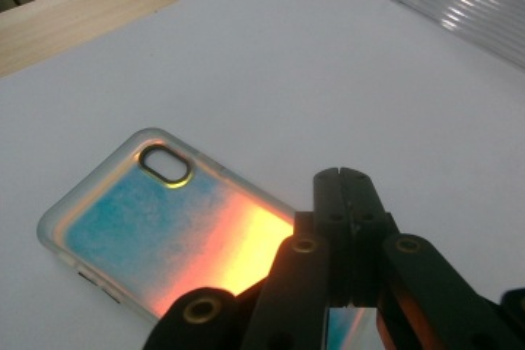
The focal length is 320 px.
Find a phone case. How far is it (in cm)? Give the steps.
Pixel: (161, 235)
Endpoints: (120, 301), (207, 158)
Apparent size = √((207 − 120)² + (301 − 158)²) = 167 px
Real size ≈ 7.9 cm
Distance from the camera = focal length × real size / apparent size = 320 × 7.9 / 167 = 15.1 cm
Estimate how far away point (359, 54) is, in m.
0.231
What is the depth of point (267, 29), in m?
0.234
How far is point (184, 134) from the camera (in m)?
0.181
